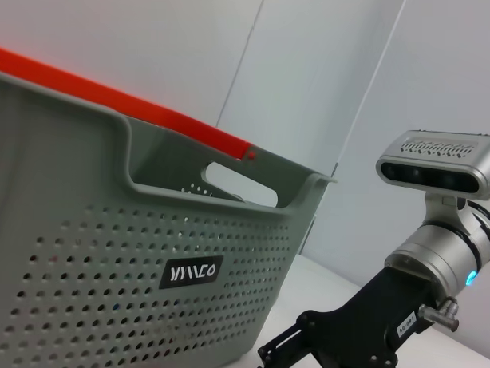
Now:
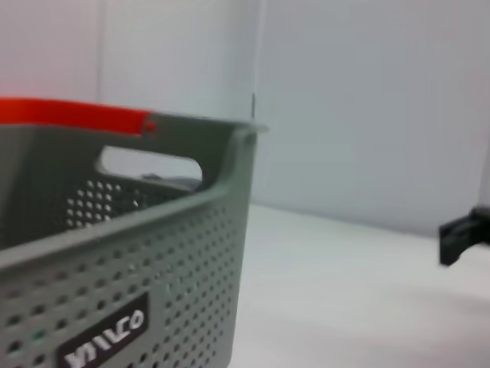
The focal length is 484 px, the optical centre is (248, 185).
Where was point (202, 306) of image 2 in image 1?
[249, 289]
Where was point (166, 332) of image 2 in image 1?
[223, 291]
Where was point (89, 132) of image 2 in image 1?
[205, 148]
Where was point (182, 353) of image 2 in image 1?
[226, 314]
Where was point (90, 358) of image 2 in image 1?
[181, 277]
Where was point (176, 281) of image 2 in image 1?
[240, 260]
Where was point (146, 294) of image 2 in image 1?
[221, 257]
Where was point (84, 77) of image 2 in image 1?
[213, 107]
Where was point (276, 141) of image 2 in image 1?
[342, 208]
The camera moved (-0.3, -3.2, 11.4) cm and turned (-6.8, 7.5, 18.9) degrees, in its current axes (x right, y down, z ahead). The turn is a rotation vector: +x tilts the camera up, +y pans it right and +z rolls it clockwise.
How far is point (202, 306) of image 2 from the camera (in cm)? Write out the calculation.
Match in image 1: (249, 289)
Lens distortion: small
Corrected for the turn = (249, 289) rotated by (6.8, -7.5, -18.9) degrees = (211, 236)
Shift in y = 236 - 306 = -70 px
Pixels from centre = 236 - 185 = 51 px
Depth = (focal length * move down - pixels from centre * move ahead) / shift = (484 * (-3.2) - 51 * 11.4) / (-70) = (-1548.8 - 581.4) / (-70) = -2130.2 / (-70) = 30.4 cm
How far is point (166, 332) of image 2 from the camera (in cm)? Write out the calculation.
Match in image 1: (223, 291)
Lens distortion: small
Corrected for the turn = (223, 291) rotated by (6.8, -7.5, -18.9) degrees = (187, 246)
Shift in y = 246 - 332 = -86 px
Pixels from centre = 246 - 185 = 61 px
Depth = (focal length * move down - pixels from centre * move ahead) / shift = (484 * (-3.2) - 61 * 11.4) / (-86) = (-1548.8 - 695.4) / (-86) = -2244.2 / (-86) = 26.1 cm
